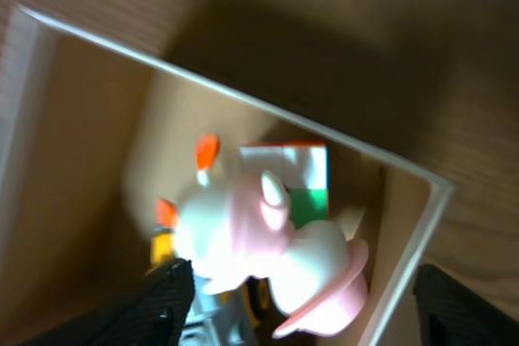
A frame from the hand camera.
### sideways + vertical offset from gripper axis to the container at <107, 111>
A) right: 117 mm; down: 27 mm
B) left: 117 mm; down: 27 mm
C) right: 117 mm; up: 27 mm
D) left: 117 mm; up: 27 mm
D) left: 117 mm; up: 27 mm

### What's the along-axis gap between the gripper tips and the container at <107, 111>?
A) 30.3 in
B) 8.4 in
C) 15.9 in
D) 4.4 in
D) 4.4 in

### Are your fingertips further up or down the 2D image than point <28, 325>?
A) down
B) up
B) up

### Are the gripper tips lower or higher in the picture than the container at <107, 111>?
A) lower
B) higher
A) lower

